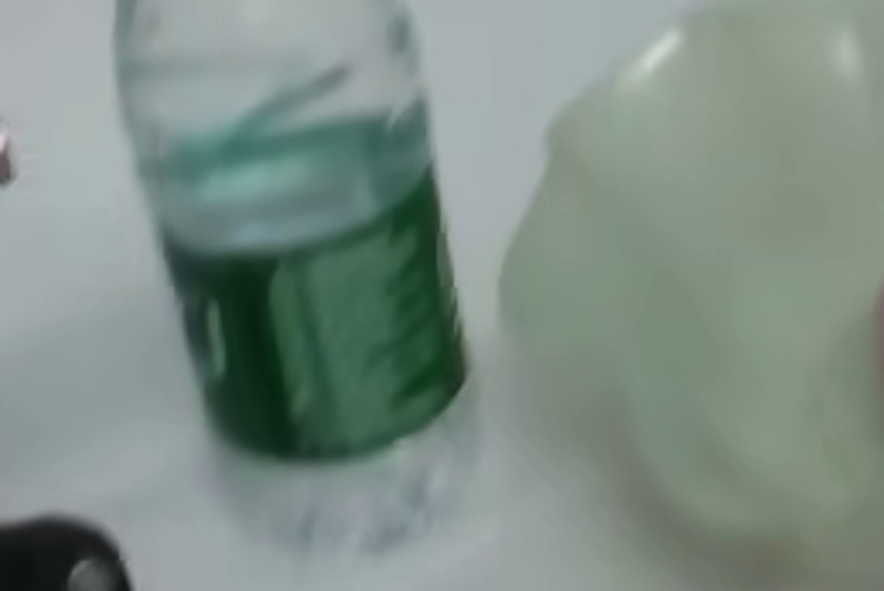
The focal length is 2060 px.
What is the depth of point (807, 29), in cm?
50.1
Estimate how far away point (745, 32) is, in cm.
49.6
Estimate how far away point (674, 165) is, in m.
0.479
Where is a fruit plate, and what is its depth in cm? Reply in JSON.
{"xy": [728, 199], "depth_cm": 48.6}
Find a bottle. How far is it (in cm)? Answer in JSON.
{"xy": [274, 111], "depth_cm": 38.7}
